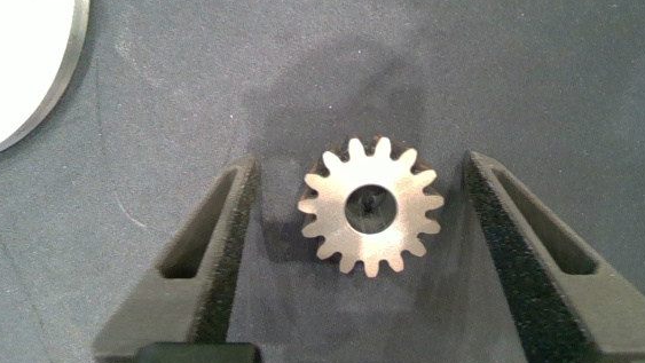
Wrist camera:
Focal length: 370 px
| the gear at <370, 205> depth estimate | 123 mm |
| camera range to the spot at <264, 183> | 132 mm |
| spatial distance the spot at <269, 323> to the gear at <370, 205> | 62 mm |
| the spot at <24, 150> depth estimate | 134 mm |
